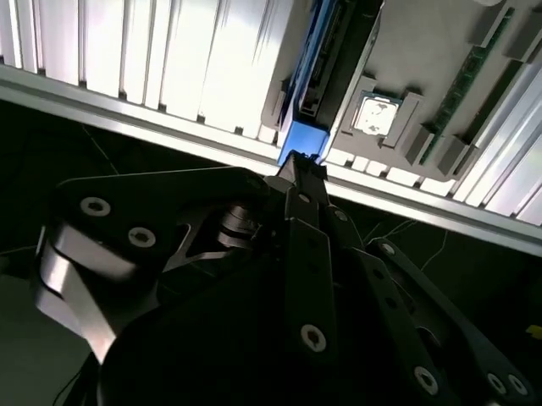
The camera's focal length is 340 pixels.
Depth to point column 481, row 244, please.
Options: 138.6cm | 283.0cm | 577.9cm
138.6cm
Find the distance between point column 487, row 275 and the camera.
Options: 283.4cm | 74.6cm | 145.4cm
145.4cm
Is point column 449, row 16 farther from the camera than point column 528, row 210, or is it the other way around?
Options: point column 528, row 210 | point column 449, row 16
point column 528, row 210
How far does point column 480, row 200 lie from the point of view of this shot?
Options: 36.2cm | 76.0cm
36.2cm
